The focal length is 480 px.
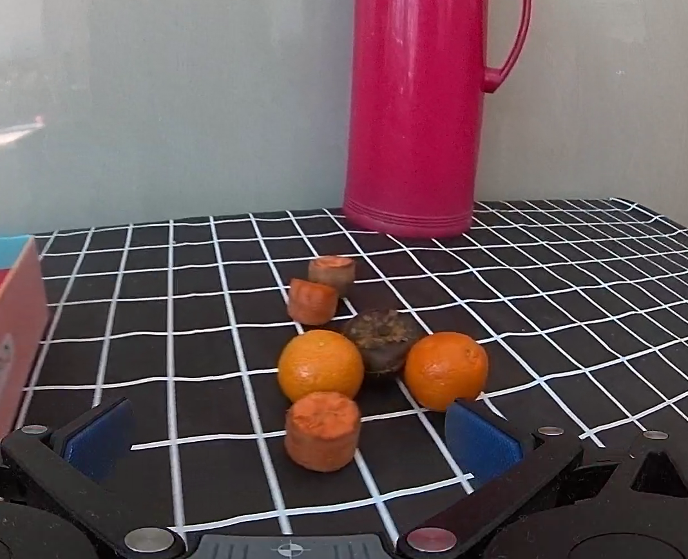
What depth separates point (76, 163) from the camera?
16.54 inches

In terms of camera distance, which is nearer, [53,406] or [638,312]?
[53,406]

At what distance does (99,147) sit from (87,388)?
0.991 feet

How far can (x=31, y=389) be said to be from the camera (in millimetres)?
206

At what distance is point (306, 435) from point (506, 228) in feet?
1.203

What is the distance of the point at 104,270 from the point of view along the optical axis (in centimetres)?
33.6

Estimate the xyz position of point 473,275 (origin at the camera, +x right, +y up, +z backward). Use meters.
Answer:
(0.102, 0.003, -0.372)

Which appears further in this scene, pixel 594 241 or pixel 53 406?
pixel 594 241

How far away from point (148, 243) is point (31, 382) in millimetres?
197

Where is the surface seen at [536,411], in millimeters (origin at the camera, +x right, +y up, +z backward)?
(99, -66, -226)

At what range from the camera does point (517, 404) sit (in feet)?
0.758

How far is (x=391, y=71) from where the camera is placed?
39.2cm

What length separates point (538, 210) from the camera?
551 millimetres

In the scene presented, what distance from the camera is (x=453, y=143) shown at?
0.417 m

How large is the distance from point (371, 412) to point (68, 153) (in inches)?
15.48

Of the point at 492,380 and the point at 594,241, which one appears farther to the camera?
the point at 594,241

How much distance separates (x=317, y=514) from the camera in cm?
16.6

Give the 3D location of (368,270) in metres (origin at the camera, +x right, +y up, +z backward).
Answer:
(0.019, 0.007, -0.367)

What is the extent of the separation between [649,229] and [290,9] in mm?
504

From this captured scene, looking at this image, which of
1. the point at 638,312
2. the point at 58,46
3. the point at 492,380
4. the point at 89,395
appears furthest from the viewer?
the point at 58,46

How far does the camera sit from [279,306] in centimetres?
30.7

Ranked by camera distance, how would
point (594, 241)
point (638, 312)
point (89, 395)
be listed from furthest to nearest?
point (594, 241)
point (638, 312)
point (89, 395)

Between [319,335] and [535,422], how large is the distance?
0.379 feet
